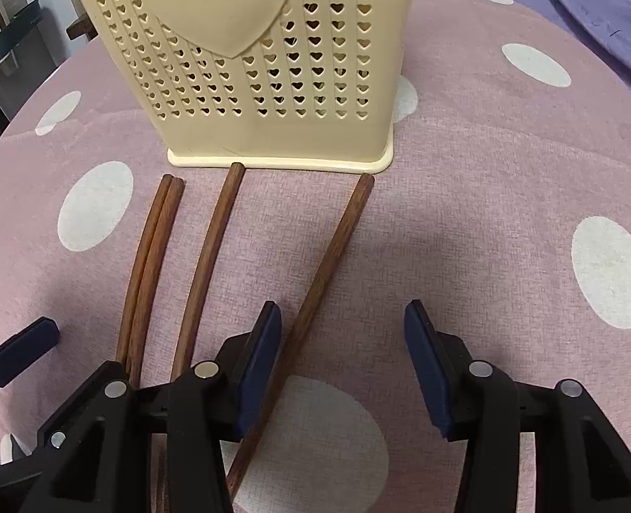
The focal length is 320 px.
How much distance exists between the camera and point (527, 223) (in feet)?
0.450

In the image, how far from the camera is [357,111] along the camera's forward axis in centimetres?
12.6

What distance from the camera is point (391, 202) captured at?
0.492 feet

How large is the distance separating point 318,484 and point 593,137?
10.75 inches

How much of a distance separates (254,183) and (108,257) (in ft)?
0.308

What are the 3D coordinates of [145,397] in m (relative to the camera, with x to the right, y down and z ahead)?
(-0.049, 0.041, 0.076)

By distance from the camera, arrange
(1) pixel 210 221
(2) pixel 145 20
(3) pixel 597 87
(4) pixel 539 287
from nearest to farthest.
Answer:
(2) pixel 145 20 → (4) pixel 539 287 → (1) pixel 210 221 → (3) pixel 597 87

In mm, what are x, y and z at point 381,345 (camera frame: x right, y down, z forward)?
(26, 36, 123)

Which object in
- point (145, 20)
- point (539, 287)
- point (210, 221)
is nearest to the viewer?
point (145, 20)

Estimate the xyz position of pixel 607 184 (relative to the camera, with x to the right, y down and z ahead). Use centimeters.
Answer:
(19.0, -4.2, 14.1)

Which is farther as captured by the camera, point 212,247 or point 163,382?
point 212,247

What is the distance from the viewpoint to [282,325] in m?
0.131

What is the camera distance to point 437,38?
0.216 m

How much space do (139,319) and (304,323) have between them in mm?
78

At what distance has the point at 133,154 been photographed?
185 millimetres

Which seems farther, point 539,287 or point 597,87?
point 597,87

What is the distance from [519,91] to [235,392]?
0.837 feet

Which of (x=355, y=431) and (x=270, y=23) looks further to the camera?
(x=355, y=431)

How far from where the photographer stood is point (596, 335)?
0.354 ft

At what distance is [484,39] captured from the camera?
21.5cm

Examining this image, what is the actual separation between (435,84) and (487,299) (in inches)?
5.95

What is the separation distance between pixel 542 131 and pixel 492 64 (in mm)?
80

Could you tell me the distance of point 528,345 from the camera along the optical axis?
11.4 centimetres
